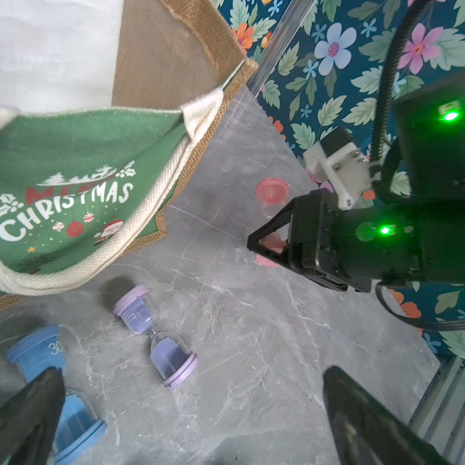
### From the wrist camera, does the lilac hourglass located at column 155, row 336 show up left or right of the gripper? Answer in a sentence.
The side of the gripper that the lilac hourglass located at column 155, row 336 is on is the left.

### Could you estimate how far the lilac hourglass located at column 155, row 336 is from the camera? Answer in a sentence.
The estimated depth of the lilac hourglass located at column 155, row 336 from the camera is 0.302 meters.

